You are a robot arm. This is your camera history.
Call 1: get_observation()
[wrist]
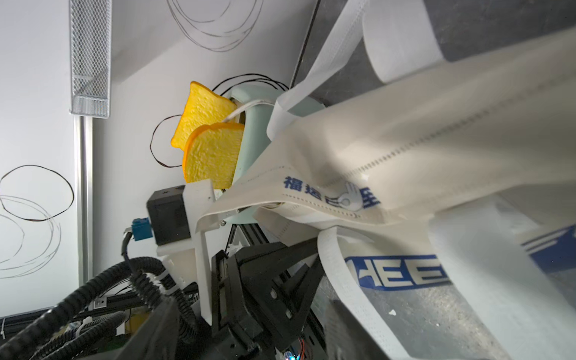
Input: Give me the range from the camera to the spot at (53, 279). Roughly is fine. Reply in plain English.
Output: 53 centimeters, roughly.
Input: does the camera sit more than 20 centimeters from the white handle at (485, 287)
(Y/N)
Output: N
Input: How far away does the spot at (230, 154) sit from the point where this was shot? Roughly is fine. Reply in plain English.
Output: Around 39 centimeters.
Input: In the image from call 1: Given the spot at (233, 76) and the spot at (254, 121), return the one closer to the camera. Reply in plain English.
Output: The spot at (254, 121), by the look of it.
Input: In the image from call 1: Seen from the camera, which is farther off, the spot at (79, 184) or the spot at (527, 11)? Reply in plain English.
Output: The spot at (79, 184) is further away.
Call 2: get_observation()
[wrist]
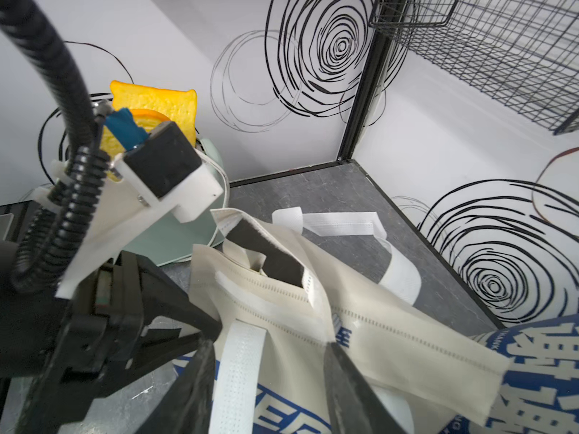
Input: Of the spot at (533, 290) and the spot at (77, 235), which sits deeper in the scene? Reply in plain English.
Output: The spot at (533, 290) sits farther back.
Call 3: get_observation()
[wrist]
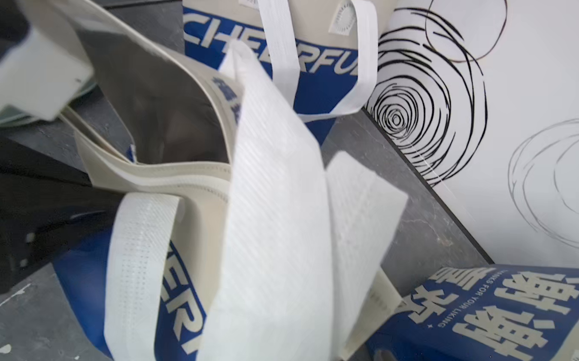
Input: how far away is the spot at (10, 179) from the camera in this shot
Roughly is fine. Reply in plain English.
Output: That's 14 centimeters.
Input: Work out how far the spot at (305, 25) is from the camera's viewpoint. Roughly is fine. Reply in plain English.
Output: Its depth is about 28 centimeters.
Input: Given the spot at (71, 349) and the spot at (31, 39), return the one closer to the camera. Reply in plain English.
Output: Closer: the spot at (31, 39)
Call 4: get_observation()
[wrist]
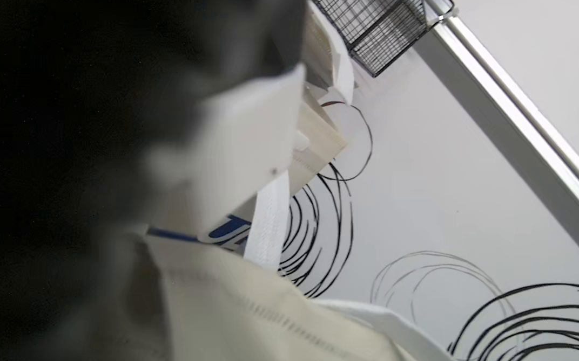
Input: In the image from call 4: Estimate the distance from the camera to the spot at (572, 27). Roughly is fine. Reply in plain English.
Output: The camera is 46 centimeters from the spot at (572, 27).
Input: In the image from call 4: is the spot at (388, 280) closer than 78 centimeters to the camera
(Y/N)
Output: Y
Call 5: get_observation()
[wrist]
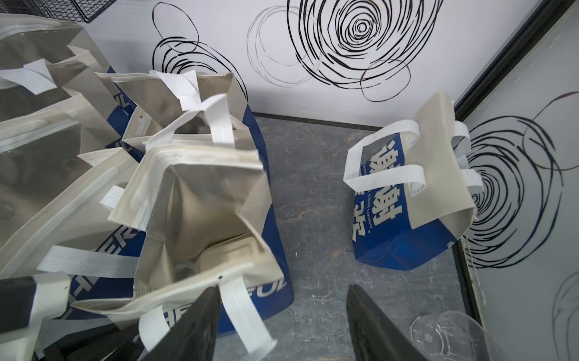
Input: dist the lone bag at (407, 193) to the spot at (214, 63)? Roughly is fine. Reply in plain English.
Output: Best guess: 60 centimeters.
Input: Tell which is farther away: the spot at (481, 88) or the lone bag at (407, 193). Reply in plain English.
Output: The spot at (481, 88) is farther.
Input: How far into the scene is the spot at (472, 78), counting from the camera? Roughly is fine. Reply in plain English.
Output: The depth is 49 centimeters.
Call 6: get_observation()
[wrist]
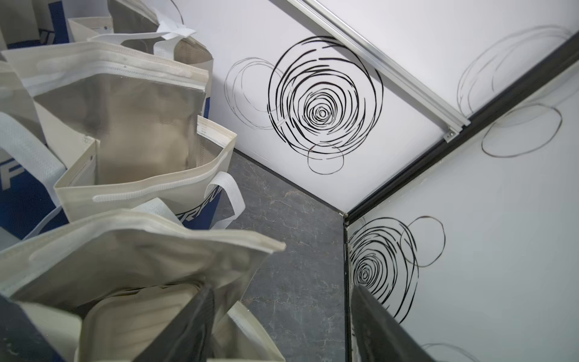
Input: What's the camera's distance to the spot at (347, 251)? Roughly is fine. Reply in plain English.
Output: It's about 72 centimeters away.
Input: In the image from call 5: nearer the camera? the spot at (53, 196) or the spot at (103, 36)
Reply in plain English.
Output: I'd say the spot at (53, 196).
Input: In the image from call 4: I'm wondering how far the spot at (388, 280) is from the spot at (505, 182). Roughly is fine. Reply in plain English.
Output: The distance is about 21 centimeters.
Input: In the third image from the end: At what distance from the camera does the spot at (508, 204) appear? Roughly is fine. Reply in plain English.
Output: It's roughly 50 centimeters from the lens.
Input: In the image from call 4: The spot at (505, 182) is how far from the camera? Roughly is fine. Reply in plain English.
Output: The depth is 50 centimeters.
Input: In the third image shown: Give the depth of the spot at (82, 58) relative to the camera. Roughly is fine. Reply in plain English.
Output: Roughly 11 centimeters.
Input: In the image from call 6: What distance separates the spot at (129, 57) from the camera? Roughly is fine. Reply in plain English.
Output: Roughly 24 centimeters.
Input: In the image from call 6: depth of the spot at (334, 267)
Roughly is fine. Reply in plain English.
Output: The camera is 59 centimeters from the spot at (334, 267).
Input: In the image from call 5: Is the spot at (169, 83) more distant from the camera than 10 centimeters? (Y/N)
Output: Y
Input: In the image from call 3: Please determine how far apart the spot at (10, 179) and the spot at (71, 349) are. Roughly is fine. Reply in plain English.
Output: Best guess: 22 centimeters.
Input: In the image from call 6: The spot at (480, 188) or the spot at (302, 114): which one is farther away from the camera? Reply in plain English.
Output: The farther one is the spot at (302, 114).
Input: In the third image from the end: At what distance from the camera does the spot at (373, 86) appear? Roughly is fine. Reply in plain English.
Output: Estimated at 56 centimeters.
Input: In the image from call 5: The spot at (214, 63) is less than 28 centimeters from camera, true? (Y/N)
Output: N
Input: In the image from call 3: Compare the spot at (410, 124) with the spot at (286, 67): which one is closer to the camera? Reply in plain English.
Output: The spot at (286, 67) is in front.
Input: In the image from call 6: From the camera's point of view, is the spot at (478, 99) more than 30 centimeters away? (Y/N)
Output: Y
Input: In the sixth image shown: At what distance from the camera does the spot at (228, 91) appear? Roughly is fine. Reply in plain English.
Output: I'd estimate 60 centimeters.
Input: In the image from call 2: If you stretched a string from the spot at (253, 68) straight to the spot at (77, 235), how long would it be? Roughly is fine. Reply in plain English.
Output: Estimated: 48 centimeters.
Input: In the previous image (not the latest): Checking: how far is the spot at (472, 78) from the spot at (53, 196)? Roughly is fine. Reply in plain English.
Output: My estimate is 86 centimeters.
